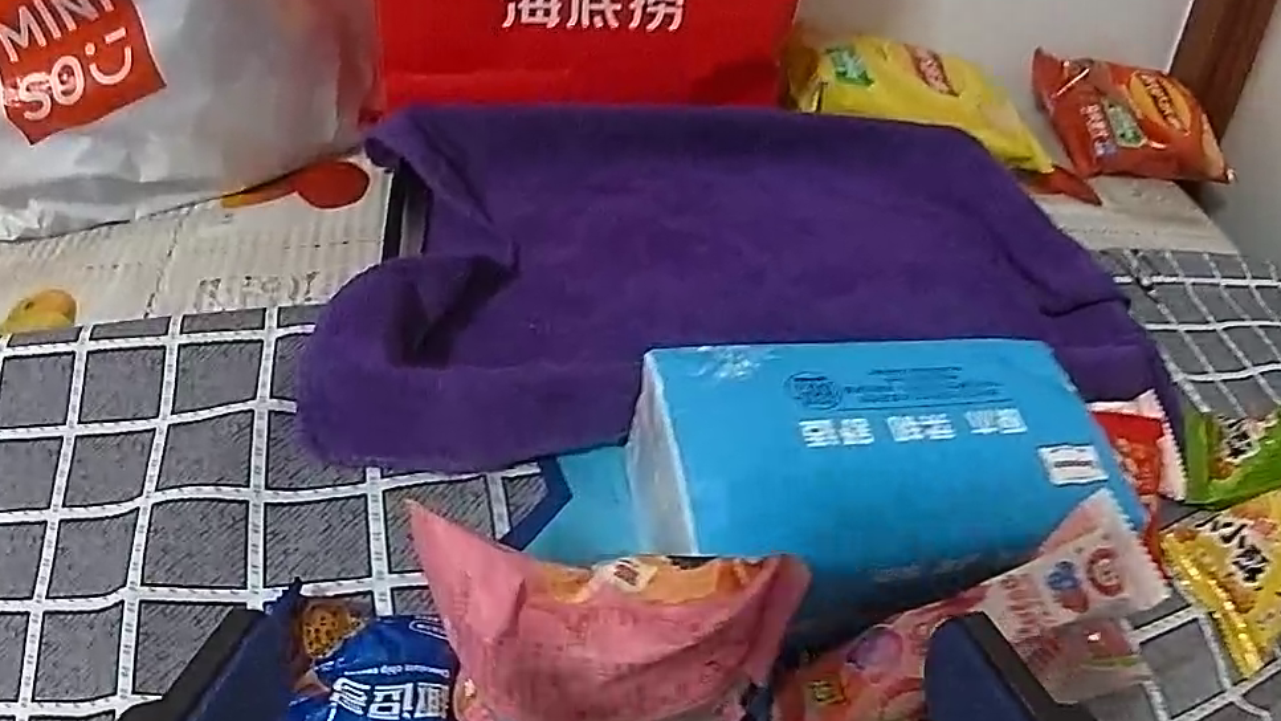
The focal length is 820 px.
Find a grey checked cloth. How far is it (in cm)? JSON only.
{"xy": [1, 480], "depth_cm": 25.3}
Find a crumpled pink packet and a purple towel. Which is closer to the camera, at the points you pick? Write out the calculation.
Crumpled pink packet: pixel (611, 639), depth: about 17.6 cm
Purple towel: pixel (730, 241), depth: about 39.0 cm
Compare the depths: 17.6 < 39.0
Closer to the camera: crumpled pink packet
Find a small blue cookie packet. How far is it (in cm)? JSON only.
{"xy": [379, 699], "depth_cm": 20.7}
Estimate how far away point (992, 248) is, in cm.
40.0
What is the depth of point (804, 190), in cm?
43.2
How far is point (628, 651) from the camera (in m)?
0.17
